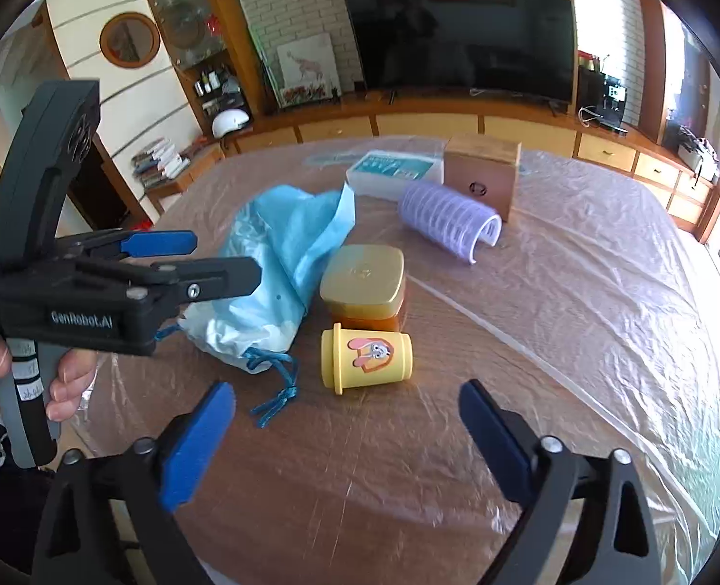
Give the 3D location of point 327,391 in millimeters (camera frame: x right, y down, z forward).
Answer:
(-18, 56, 159)

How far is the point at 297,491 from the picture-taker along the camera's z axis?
12.5 centimetres

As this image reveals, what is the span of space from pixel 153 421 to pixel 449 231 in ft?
0.832

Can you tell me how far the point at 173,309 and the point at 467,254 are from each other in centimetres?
17.3

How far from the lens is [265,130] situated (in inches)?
61.94

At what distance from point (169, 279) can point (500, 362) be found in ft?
0.548

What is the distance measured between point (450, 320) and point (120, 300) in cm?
16.8

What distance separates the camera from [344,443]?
139 mm

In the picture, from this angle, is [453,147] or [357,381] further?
[453,147]

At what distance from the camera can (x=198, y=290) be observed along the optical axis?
101mm

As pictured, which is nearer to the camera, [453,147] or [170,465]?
[170,465]

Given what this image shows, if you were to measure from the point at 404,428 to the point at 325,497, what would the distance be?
5.5 cm

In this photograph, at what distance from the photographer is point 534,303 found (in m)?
0.169

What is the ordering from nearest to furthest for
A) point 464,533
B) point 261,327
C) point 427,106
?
1. point 464,533
2. point 261,327
3. point 427,106

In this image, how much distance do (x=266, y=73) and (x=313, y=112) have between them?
2.008 feet

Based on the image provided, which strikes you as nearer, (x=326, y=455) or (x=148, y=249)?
(x=326, y=455)

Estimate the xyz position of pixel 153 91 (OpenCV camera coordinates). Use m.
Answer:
(-1.404, -1.429, 1.280)

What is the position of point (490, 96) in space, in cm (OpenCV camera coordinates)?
(80.0, -120.0, 135.5)

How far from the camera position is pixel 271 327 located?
0.160 meters

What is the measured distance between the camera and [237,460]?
0.455 ft

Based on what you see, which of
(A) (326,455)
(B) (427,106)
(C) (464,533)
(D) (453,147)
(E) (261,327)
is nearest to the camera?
(C) (464,533)

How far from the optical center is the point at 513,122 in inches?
47.43

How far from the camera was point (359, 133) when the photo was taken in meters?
1.502
